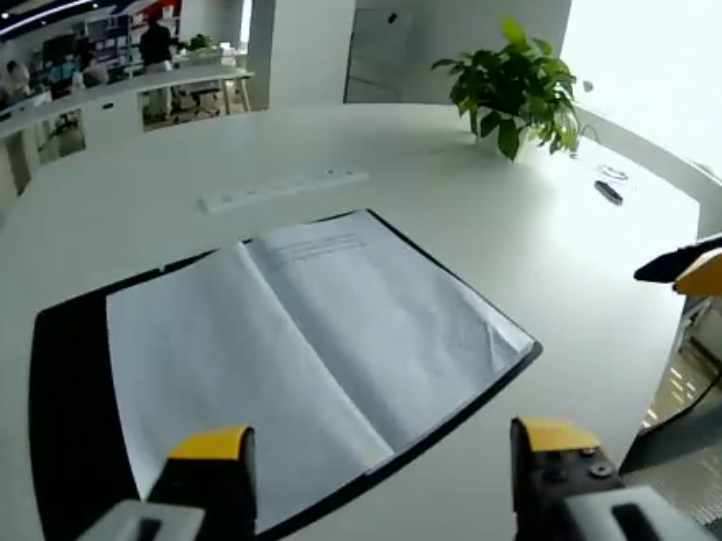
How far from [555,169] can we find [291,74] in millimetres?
2409

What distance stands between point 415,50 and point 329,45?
2.652 feet

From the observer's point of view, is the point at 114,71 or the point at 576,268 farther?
the point at 114,71

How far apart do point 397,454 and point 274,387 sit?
0.108 metres

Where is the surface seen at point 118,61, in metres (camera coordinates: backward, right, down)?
(-3.054, -3.212, -2.696)

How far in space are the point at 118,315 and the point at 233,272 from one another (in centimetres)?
14.1

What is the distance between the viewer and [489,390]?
279mm

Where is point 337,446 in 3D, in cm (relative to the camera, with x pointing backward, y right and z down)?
(-22.4, -1.8, 12.5)

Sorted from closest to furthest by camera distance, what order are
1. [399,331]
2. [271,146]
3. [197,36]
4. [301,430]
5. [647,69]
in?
[301,430], [399,331], [271,146], [647,69], [197,36]

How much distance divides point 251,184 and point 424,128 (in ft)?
2.042

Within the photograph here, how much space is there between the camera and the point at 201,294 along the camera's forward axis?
33.4 centimetres

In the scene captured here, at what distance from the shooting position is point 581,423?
0.814 feet

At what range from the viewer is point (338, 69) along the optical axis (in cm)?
272.0

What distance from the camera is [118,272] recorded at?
0.354 metres

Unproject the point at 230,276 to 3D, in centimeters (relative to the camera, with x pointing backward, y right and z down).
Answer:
(-35.5, -14.1, 0.6)

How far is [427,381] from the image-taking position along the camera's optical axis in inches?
10.77

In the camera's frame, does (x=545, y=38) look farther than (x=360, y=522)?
Yes

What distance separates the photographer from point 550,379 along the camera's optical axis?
29.0 cm

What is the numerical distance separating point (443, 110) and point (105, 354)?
4.506ft

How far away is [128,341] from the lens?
0.910ft

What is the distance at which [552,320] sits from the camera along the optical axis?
14.05 inches

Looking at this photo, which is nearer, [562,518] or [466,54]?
[562,518]

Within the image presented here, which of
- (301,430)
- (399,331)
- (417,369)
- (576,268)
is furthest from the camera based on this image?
(576,268)
